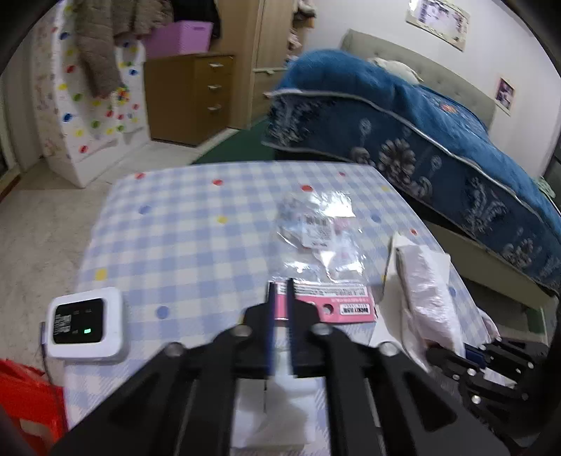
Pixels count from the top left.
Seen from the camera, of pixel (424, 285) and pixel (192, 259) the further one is pixel (192, 259).
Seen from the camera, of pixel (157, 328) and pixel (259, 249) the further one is pixel (259, 249).
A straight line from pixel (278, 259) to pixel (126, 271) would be 14.6 centimeters long.
